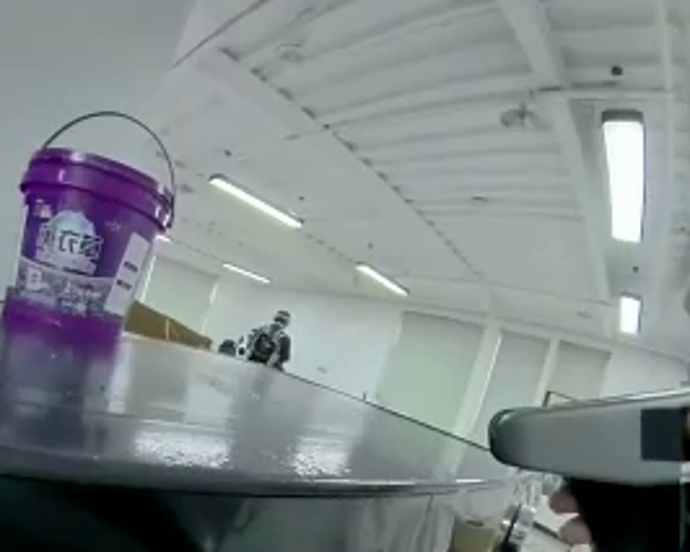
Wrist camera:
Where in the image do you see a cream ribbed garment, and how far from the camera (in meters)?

No cream ribbed garment visible

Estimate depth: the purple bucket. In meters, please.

0.31

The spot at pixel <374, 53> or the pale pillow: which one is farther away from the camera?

Not in frame

